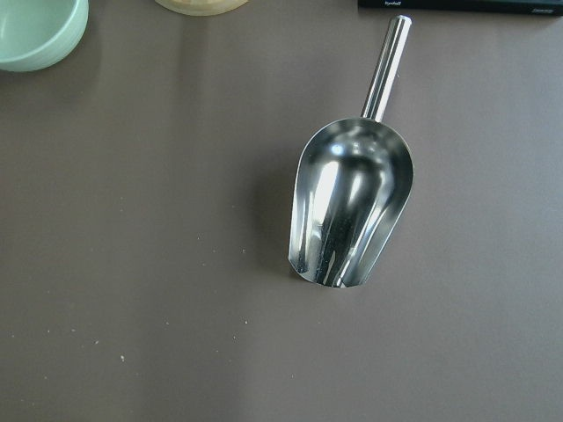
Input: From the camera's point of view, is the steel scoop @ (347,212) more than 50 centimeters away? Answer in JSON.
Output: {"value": false}
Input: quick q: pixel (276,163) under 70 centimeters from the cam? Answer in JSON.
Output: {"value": true}
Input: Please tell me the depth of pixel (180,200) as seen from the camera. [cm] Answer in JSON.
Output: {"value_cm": 37.8}
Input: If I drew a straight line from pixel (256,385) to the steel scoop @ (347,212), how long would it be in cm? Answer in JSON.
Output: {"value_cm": 17.0}
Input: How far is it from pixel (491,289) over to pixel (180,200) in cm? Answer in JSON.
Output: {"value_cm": 29.1}
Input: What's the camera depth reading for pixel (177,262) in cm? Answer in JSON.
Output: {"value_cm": 36.9}
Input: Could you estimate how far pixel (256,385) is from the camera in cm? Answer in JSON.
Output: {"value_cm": 35.1}
